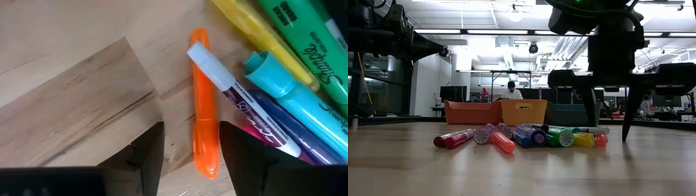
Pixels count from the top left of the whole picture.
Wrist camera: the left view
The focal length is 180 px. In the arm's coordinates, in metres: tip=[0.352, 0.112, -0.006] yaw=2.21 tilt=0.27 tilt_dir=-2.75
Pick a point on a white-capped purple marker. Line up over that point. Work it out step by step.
White-capped purple marker: at (244, 103)
Where the gripper would land: (193, 127)
Gap right in the image ~ 0.026 m
Gap up in the image ~ 0.017 m
Image right, in the arm's axes = (cos(yaw), sin(yaw)) = (cos(2.21), sin(2.21)) = (-0.597, 0.803)
Image up, in the arm's axes = (-sin(yaw), cos(yaw)) = (-0.803, -0.597)
Move = gap right * image right + gap up * image up = 0.026 * (-0.597, 0.803) + 0.017 * (-0.803, -0.597) = (-0.029, 0.011) m
Target = tip + move = (0.352, 0.112) + (-0.029, 0.011) = (0.323, 0.123) m
Distance to move = sqrt((-0.029)**2 + 0.011**2) = 0.031 m
Lined up before the move (within 0.02 m)? 0.031 >= 0.02, so no
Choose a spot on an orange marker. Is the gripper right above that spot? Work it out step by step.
Orange marker: at (206, 125)
Where the gripper would land: (193, 127)
Gap right in the image ~ 0.007 m
Gap up in the image ~ 0.002 m
Image right, in the arm's axes = (cos(yaw), sin(yaw)) = (cos(2.21), sin(2.21)) = (-0.597, 0.803)
Image up, in the arm's axes = (-sin(yaw), cos(yaw)) = (-0.803, -0.597)
Move = gap right * image right + gap up * image up = 0.007 * (-0.597, 0.803) + 0.002 * (-0.803, -0.597) = (-0.006, 0.004) m
Target = tip + move = (0.352, 0.112) + (-0.006, 0.004) = (0.346, 0.116) m
Distance to move = sqrt((-0.006)**2 + 0.004**2) = 0.007 m
Lined up (within 0.02 m)? 0.007 < 0.02, so yes
